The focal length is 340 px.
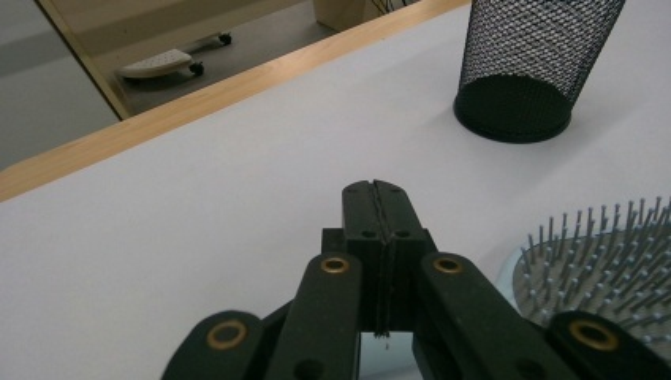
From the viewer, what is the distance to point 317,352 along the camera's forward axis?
5.0cm

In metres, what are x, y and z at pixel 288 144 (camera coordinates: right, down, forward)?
(-0.037, -0.035, 0.269)

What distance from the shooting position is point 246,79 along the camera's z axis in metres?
0.389

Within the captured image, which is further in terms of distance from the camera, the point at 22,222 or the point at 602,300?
the point at 22,222

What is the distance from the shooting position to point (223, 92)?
14.84 inches

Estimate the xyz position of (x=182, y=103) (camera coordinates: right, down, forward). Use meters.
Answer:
(-0.166, -0.093, 0.369)

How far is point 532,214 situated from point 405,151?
0.299 feet

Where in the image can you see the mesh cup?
(530,64)

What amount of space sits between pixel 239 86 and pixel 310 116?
0.444 feet

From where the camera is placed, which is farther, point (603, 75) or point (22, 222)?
point (603, 75)

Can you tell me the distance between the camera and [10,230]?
241 millimetres

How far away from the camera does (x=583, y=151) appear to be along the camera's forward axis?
0.226 m

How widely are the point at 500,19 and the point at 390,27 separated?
27.2 centimetres

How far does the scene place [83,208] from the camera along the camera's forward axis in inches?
9.73

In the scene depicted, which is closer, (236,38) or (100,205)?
(100,205)

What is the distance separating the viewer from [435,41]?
35.8 cm

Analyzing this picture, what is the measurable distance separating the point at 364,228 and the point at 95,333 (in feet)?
0.580

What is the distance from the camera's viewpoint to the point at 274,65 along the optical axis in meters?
0.406

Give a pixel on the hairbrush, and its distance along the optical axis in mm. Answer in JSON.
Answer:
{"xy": [602, 254], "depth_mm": 168}
